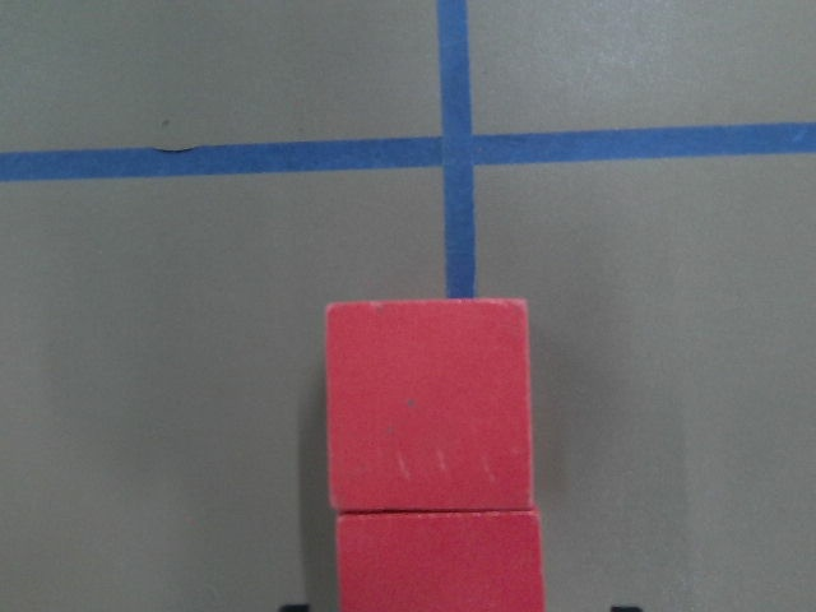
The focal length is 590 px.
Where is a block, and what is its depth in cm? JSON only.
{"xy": [429, 376], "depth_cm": 14.5}
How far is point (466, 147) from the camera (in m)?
0.196
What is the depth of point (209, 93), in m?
0.202
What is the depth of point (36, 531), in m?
0.199
